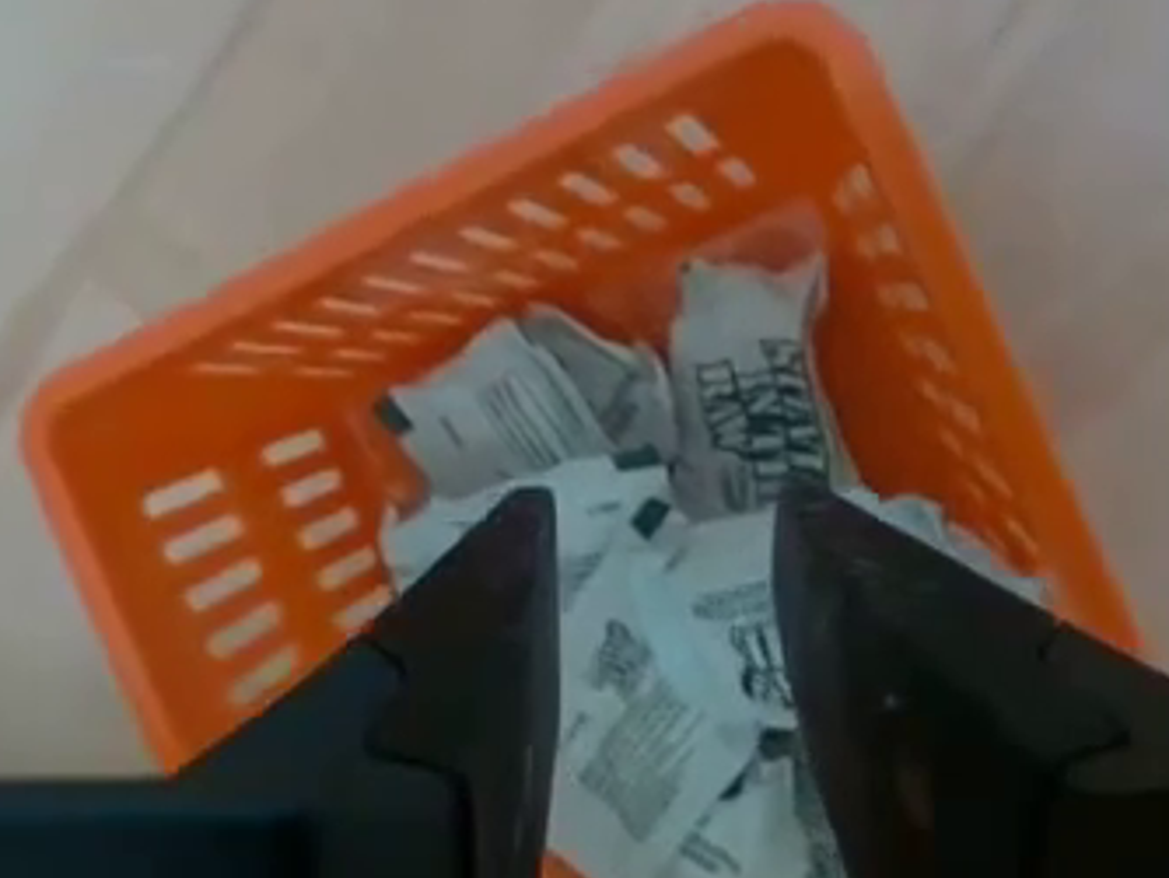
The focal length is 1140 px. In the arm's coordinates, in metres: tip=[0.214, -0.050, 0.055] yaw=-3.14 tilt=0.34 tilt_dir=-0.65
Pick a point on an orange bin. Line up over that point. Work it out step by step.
Orange bin: pixel (218, 470)
Spot straight below the gripper: (731, 401)
Gap right in the picture ≈ -0.072 m
Gap up in the picture ≈ -0.010 m
Picture right, in the arm's axes = (cos(yaw), sin(yaw)) = (cos(-3.14), sin(-3.14)) = (-1.000, -0.002)
Picture up, in the arm's axes = (-sin(yaw), cos(yaw)) = (0.002, -1.000)
Move = gap right × picture right + gap up × picture up = -0.072 × (-1.000, -0.002) + (-0.010) × (0.002, -1.000) = (0.072, 0.010) m
Goal = tip + move = (0.214, -0.050) + (0.072, 0.010) = (0.286, -0.040) m
Length of the move = √(0.072² + 0.010²) = 0.073 m
Lined up already (within 0.02 m)? 0.073 ≥ 0.02, so no
